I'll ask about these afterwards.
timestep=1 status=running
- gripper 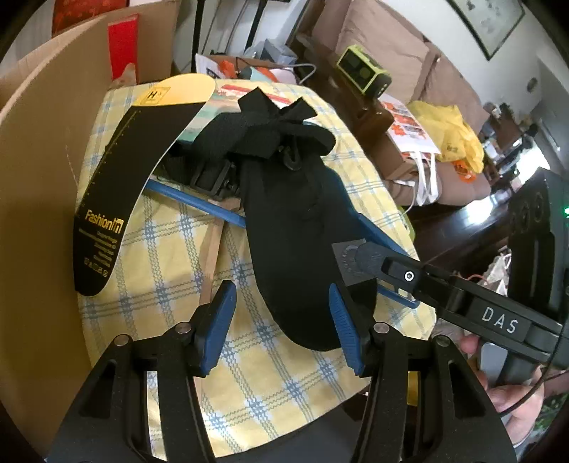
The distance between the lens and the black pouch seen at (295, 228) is 14.9 centimetres.
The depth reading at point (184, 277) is 13.9 centimetres.
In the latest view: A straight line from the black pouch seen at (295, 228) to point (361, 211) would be 10.9 centimetres long.
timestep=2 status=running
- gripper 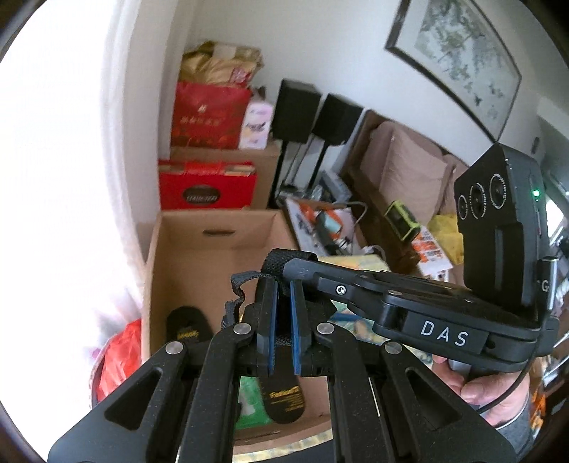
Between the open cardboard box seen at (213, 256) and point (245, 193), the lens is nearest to the open cardboard box seen at (213, 256).
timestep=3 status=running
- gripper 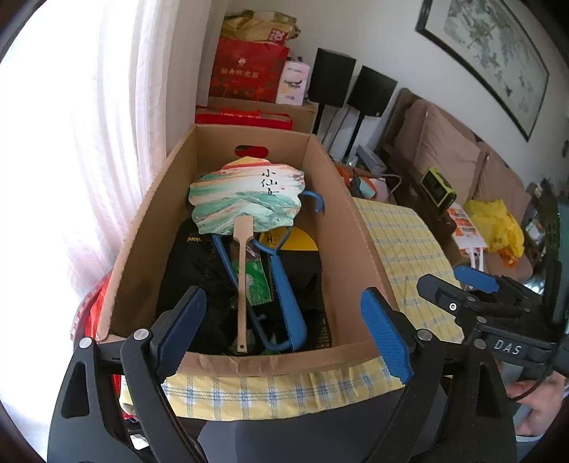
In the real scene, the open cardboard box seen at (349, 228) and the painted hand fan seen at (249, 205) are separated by 15.2 centimetres, point to point.
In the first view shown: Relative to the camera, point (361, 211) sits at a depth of 22.4 centimetres.
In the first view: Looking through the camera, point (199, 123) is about 20.1 centimetres away.
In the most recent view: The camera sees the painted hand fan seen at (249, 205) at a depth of 32.1 centimetres.
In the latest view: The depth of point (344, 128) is 106.6 centimetres.
